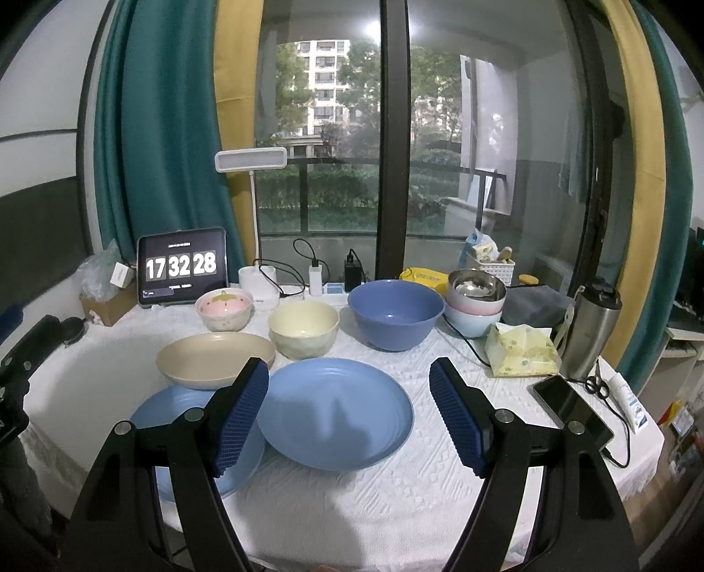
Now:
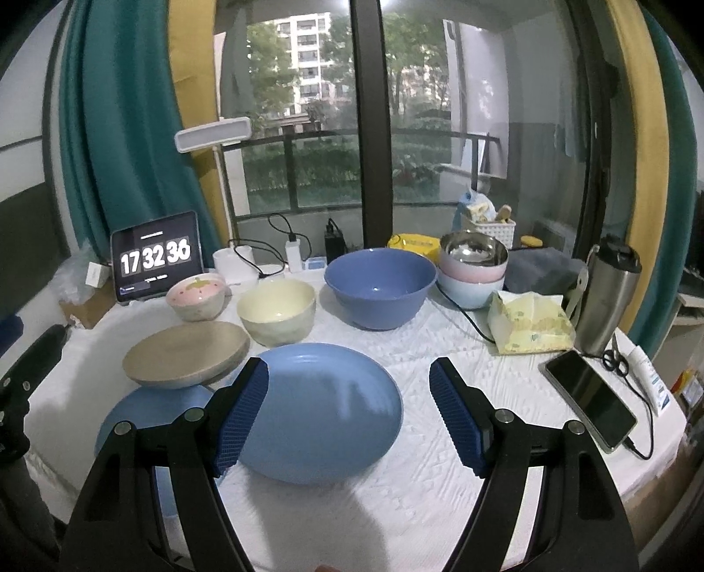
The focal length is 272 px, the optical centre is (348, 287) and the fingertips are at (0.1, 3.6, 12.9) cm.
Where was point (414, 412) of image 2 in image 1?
[422, 420]
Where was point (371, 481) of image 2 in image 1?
[387, 473]
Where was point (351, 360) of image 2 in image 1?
[369, 374]
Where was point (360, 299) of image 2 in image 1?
[378, 323]
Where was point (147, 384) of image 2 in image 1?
[181, 384]
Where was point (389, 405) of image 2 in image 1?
[401, 413]
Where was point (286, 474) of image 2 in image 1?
[314, 464]
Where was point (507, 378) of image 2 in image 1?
[499, 396]
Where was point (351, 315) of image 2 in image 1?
[367, 337]
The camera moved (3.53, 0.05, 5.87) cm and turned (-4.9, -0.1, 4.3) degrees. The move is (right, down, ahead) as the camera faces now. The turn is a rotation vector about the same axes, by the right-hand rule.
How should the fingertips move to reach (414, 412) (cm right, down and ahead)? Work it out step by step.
In image 1: (422, 420)
Lens distortion: too large to triangulate
Depth by eye ≈ 26.9 cm
Right of the camera ≈ 7.3 cm
Down from the camera ≈ 13.7 cm
From the fingertips = (right, down, depth) − fingertips = (7.3, 13.7, 26.9) − (0.1, 3.6, 12.9) = (7.2, 10.1, 14.0) cm
Between the fingers? no
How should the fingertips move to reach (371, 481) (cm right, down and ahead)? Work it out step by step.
In image 1: (387, 473)
Lens distortion: large, but it has little effect on this depth
With the camera's turn undone = (387, 473) rotated by (4.9, 0.1, -4.3) degrees = (398, 438)
Parallax in y = 438 − 481 = -43 px
Pixels from centre = 438 − 287 = 151 px
Depth = (focal length × move down − pixels from centre × move ahead) / parallax = (272 × 0.05 − 151 × 5.87) / (-43) = (13.6 − 886.37) / (-43) = -872.77 / (-43) = 20.3 cm
Right of the camera ≈ 2.1 cm
Down from the camera ≈ 17.8 cm
From the fingertips = (right, down, depth) − fingertips = (2.1, 17.8, 20.3) − (0.1, 3.6, 12.9) = (2.0, 14.2, 7.4) cm
Between the fingers? no
